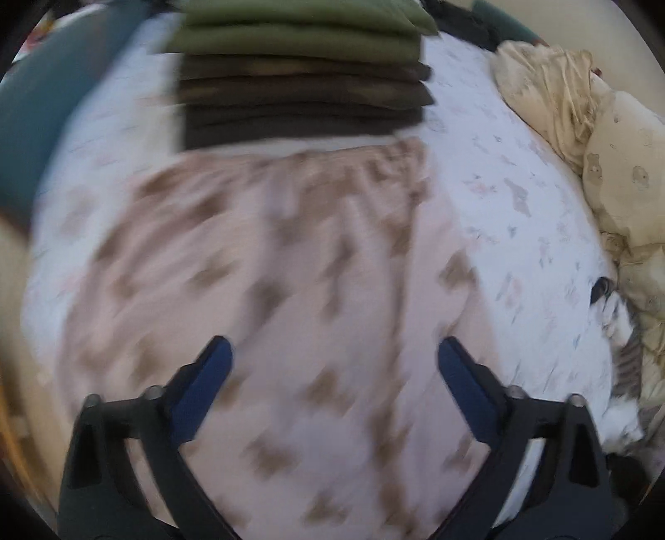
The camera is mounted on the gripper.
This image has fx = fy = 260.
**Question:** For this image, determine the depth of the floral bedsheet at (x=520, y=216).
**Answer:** ~0.287 m

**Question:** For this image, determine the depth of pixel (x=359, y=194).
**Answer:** ~0.243 m

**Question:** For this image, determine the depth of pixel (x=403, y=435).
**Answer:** ~0.181 m

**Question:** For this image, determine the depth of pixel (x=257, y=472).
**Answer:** ~0.146 m

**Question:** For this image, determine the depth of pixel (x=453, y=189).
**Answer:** ~0.273 m

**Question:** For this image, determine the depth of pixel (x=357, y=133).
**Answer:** ~0.268 m

